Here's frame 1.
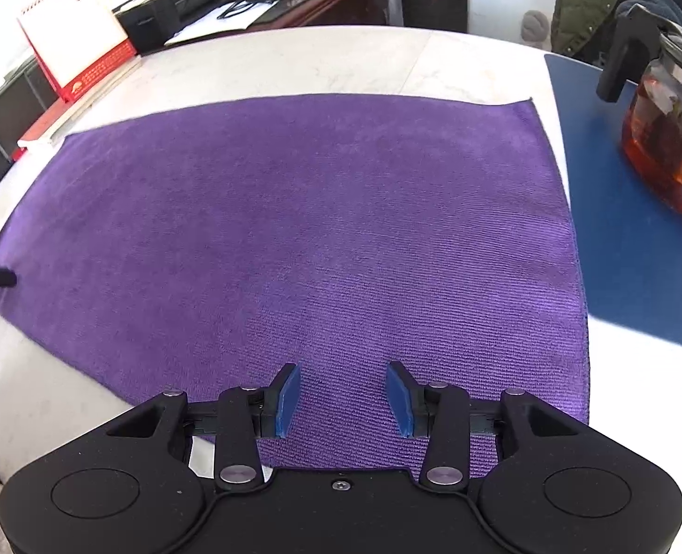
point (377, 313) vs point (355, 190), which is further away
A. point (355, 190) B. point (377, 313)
A
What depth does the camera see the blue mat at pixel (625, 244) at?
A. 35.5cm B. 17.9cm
B
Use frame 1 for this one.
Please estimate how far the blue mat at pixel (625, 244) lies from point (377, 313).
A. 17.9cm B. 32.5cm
A
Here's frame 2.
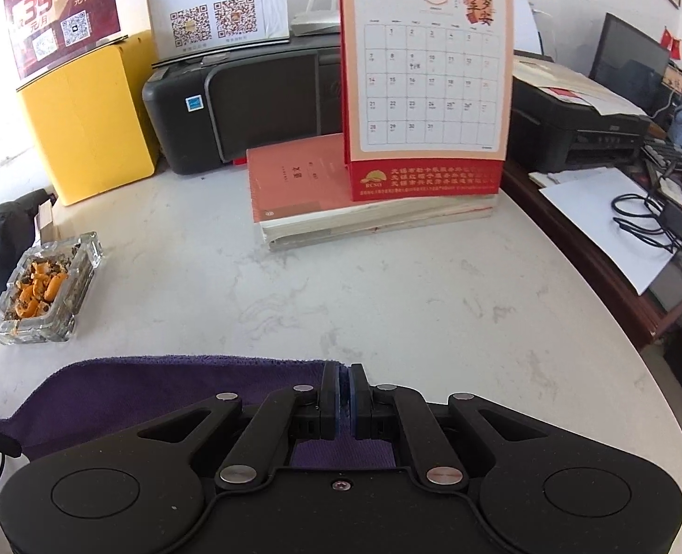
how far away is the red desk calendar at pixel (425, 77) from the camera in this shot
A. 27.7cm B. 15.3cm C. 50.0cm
A
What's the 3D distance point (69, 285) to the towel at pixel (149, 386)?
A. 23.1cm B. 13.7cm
A
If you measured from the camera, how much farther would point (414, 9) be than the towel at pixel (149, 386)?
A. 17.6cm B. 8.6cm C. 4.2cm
B
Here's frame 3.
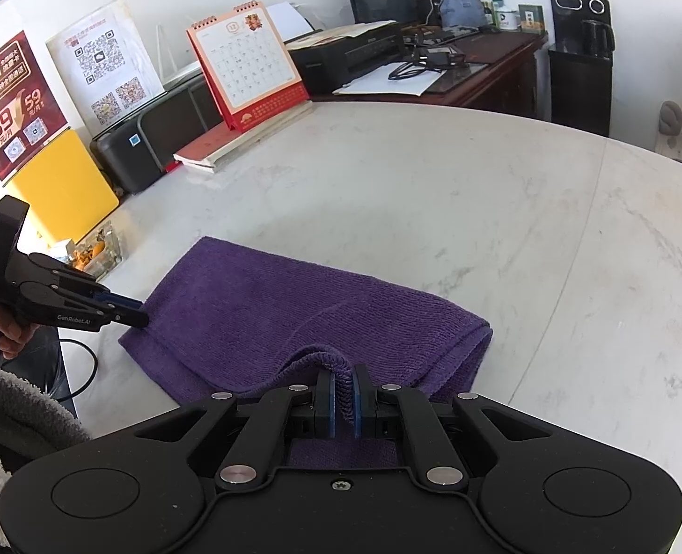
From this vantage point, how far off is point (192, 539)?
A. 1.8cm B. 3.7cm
B
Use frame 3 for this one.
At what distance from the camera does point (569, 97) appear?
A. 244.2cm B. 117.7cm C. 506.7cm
B
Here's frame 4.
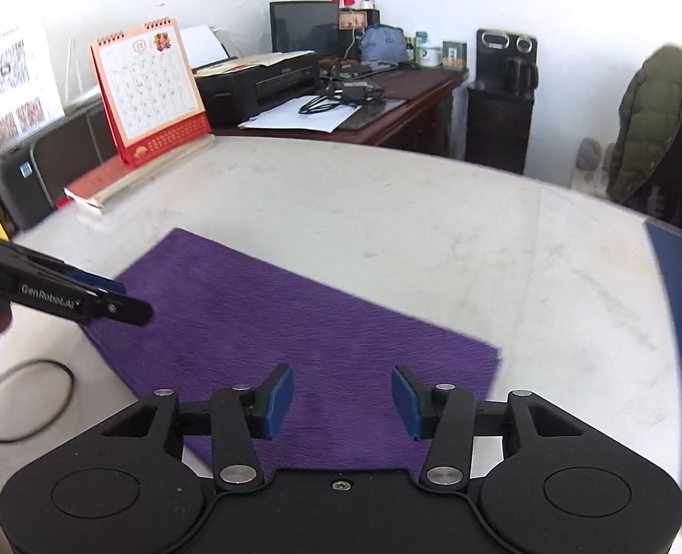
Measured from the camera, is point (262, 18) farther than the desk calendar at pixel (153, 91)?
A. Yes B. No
A
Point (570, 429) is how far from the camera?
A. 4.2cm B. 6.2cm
B
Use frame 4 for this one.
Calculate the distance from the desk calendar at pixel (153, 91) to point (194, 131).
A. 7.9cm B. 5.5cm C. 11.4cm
C
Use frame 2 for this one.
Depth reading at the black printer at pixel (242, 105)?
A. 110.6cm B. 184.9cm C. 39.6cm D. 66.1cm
C
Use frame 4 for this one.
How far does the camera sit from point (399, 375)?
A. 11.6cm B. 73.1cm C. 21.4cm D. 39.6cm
A
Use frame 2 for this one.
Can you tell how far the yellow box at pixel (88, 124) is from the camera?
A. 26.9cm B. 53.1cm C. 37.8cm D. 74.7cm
C
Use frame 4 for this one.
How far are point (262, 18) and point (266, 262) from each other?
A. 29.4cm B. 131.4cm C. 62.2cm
B
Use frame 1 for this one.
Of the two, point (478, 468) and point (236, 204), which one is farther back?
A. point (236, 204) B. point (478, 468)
A
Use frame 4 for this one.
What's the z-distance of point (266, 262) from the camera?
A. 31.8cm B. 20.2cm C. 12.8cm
A
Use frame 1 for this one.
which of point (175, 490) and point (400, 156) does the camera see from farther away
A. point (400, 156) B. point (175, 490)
A
